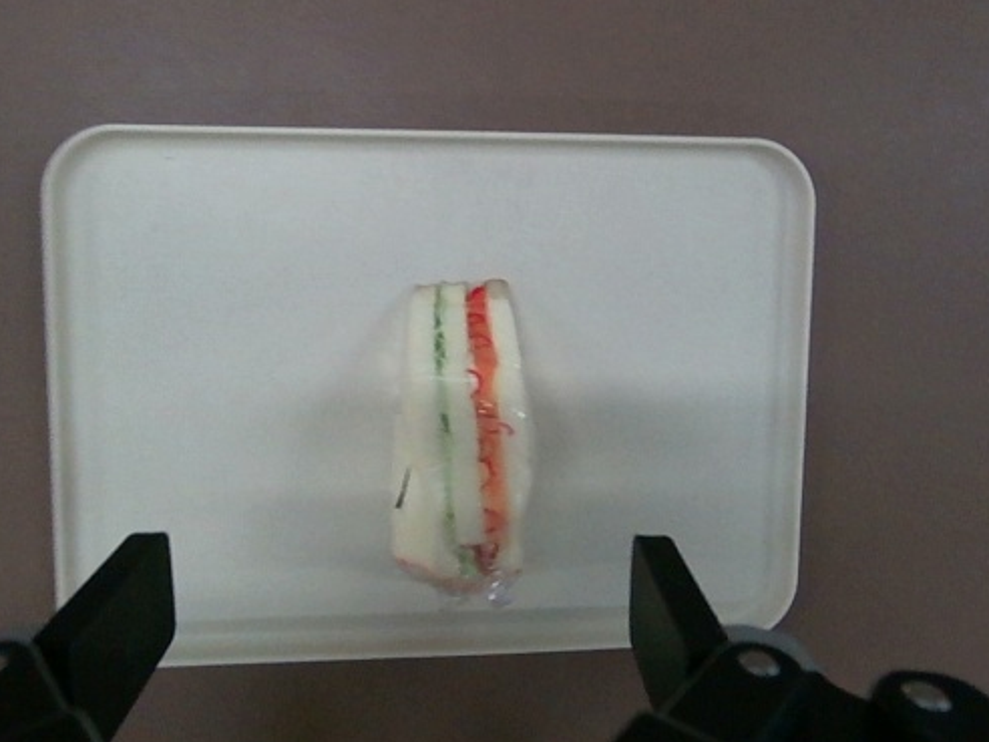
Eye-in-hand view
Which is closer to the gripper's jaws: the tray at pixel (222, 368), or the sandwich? The sandwich.
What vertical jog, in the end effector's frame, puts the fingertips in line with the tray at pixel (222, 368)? Down by 2.1 cm.
